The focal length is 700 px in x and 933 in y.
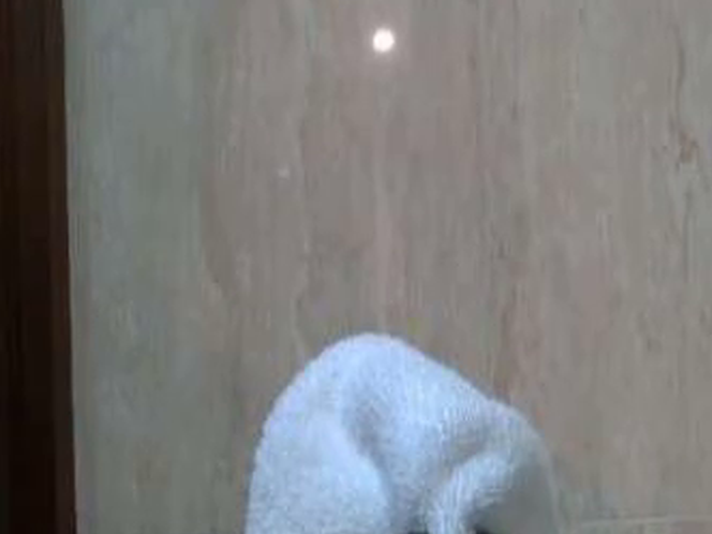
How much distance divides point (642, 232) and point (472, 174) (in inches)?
3.95

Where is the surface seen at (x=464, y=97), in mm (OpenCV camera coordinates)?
(64, -73, 402)

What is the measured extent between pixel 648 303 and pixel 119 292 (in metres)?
0.307

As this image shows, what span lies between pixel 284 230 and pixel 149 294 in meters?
0.084

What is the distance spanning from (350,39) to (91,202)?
0.553 feet

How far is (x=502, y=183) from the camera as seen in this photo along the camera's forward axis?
397 millimetres

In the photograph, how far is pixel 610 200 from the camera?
38.9cm

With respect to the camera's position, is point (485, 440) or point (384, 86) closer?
point (485, 440)

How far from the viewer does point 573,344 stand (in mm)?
386

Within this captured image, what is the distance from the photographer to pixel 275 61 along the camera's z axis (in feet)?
1.364

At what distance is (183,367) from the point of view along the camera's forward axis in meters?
0.411

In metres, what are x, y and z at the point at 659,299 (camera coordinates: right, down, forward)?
(0.174, 0.014, 0.382)

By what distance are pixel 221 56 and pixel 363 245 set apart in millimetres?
118

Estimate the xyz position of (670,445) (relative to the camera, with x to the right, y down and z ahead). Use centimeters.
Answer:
(18.0, 7.6, 37.6)

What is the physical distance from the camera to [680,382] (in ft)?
1.239

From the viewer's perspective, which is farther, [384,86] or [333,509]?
[384,86]

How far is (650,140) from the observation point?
0.389 m

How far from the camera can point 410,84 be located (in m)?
0.406

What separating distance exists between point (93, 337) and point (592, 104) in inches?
12.14

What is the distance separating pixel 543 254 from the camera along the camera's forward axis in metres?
0.391
